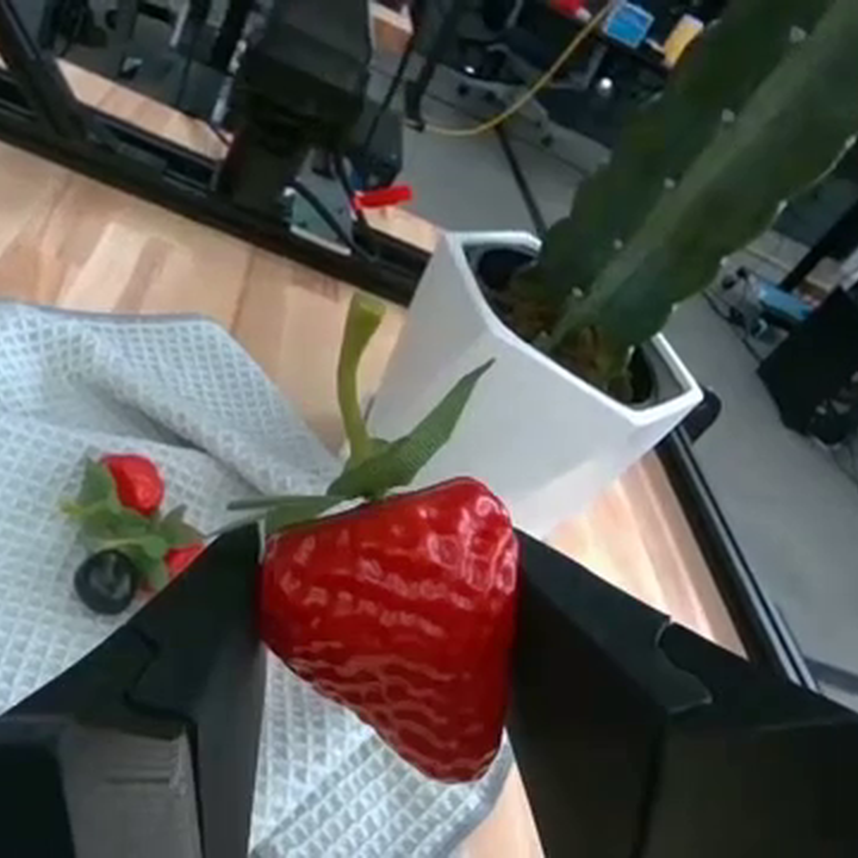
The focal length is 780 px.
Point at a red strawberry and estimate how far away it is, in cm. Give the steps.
Position in the image: (396, 606)
Opposite edges: (389, 496), (389, 744)
Apparent span = 744 - 496 = 248 px
Actual span ≈ 2.9 cm
Distance = focal length * actual span / apparent span = 780 * 2.9 / 248 = 9.1 cm
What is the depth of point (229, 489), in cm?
37.5
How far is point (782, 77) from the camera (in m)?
0.26
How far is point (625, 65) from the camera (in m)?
3.73
